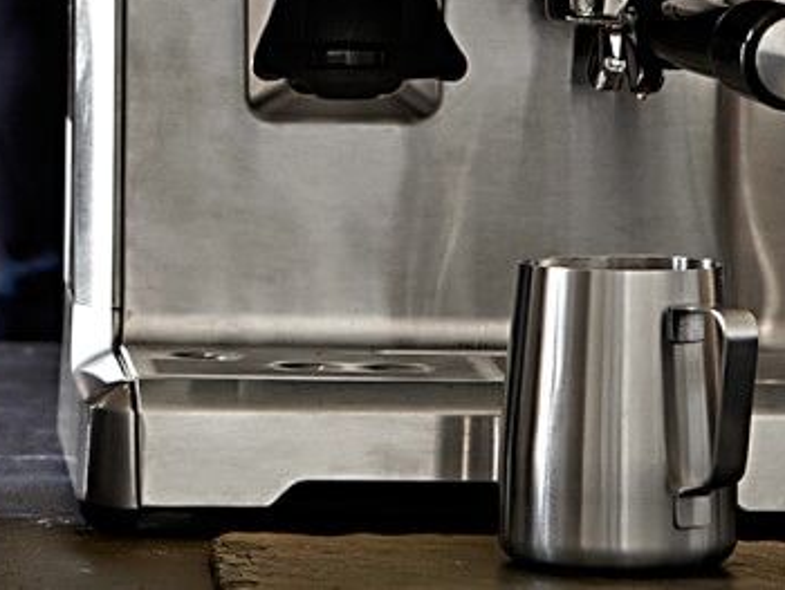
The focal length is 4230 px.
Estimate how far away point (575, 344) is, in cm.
143.8
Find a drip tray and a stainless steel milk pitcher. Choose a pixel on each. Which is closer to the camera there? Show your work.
Drip tray: at (317, 362), depth ≈ 158.2 cm
Stainless steel milk pitcher: at (624, 413), depth ≈ 143.3 cm
Comparison: 143.3 < 158.2
Closer to the camera: stainless steel milk pitcher
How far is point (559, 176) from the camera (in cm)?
163.0
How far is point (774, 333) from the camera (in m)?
1.624
